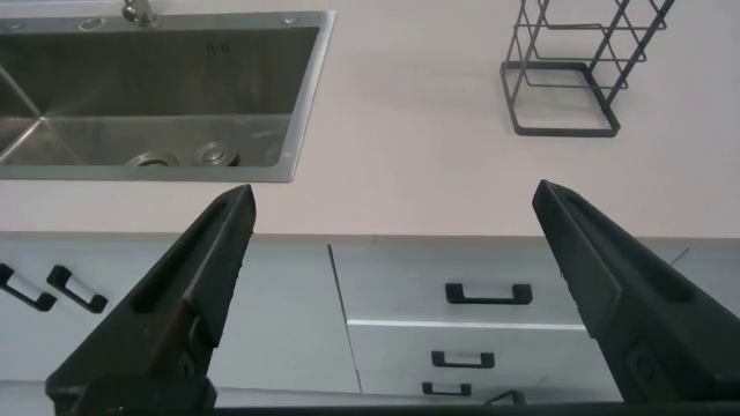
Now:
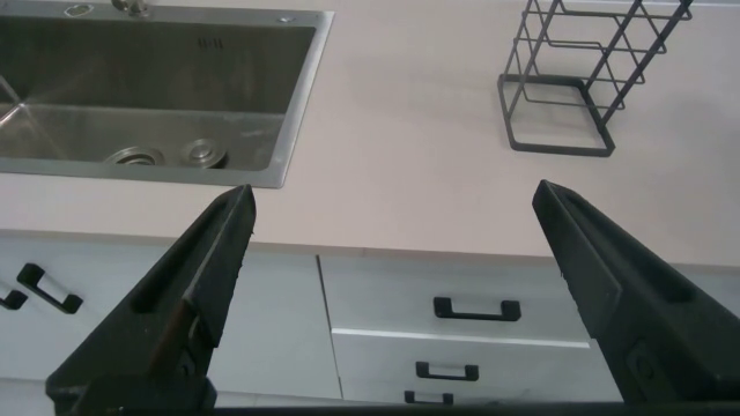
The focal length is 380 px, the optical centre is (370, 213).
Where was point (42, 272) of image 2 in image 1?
[69, 273]
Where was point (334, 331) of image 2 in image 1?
[350, 322]
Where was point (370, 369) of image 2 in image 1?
[387, 360]
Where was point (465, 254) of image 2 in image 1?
[473, 237]
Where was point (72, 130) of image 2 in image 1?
[89, 139]
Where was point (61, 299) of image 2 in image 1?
[88, 300]
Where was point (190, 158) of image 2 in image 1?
[203, 161]
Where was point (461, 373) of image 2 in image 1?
[477, 361]
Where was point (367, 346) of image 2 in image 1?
[382, 336]
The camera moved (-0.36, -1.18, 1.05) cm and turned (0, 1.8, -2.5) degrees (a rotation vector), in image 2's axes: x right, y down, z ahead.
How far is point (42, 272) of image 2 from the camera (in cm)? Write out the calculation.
Same point in image 1: (69, 273)
Lens distortion: small
Corrected for the turn = (69, 273) rotated by (0, -1.8, 2.5) degrees = (47, 261)
Shift in y = 261 − 272 = -11 px
Pixels from centre = 261 − 213 = 48 px
Depth = (focal length × move down − pixels from centre × move ahead) / shift = (380 × (-1.18) − 48 × 1.05) / (-11) = (-448.4 − 50.4) / (-11) = -498.8 / (-11) = 45.3 cm
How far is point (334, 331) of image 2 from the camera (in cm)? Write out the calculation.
Same point in image 1: (350, 322)
Lens distortion: small
Corrected for the turn = (350, 322) rotated by (0, -1.8, 2.5) degrees = (333, 321)
Shift in y = 321 − 331 = -10 px
Pixels from centre = 321 − 213 = 108 px
Depth = (focal length × move down − pixels from centre × move ahead) / shift = (380 × (-1.18) − 108 × 1.05) / (-10) = (-448.4 − 113.4) / (-10) = -561.8 / (-10) = 56.2 cm
